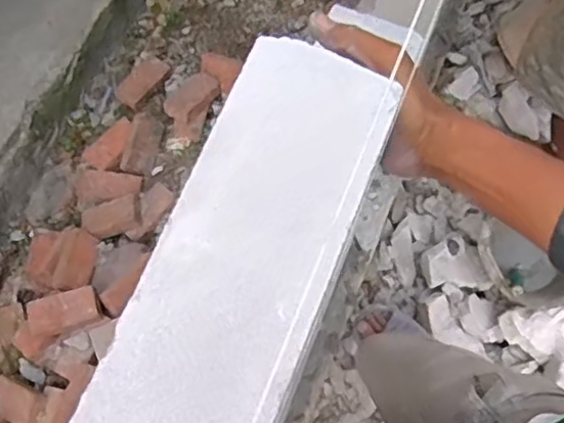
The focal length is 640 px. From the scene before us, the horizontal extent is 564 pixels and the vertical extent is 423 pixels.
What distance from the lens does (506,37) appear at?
61.55 inches

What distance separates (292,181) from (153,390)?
142 mm

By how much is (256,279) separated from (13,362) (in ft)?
4.430

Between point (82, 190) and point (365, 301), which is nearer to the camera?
point (365, 301)

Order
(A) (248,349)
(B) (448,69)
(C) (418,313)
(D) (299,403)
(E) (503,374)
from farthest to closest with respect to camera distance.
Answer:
1. (B) (448,69)
2. (C) (418,313)
3. (D) (299,403)
4. (E) (503,374)
5. (A) (248,349)

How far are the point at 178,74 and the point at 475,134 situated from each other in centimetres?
146.0

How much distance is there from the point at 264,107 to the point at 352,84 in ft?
0.190

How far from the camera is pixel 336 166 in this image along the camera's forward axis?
0.384 metres

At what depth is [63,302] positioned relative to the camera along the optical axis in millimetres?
1421

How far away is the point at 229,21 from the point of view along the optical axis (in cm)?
187.5

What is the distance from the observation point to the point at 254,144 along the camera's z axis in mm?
385

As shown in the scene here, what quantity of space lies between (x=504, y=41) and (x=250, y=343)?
4.660 feet

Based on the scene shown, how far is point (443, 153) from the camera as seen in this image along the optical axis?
0.464m

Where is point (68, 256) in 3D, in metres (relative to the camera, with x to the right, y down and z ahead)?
(-0.527, 0.112, 1.558)

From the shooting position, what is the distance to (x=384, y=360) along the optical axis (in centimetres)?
81.3

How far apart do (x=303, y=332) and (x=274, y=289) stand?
0.028 meters

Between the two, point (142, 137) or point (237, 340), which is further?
point (142, 137)

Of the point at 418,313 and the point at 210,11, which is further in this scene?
the point at 210,11

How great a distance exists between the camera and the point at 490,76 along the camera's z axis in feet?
5.378

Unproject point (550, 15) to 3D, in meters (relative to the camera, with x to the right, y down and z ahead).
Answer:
(0.469, -0.344, 1.150)

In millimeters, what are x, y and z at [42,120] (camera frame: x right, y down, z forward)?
(-696, -266, 1837)

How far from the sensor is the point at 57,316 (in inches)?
55.37

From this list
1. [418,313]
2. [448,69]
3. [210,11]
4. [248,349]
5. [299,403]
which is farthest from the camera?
[210,11]
